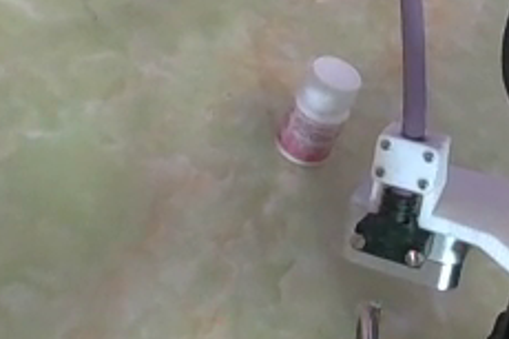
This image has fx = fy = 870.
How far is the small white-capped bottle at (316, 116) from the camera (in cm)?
44.3
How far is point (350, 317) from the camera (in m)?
0.372
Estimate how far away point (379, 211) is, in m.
0.267
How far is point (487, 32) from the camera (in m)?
0.645
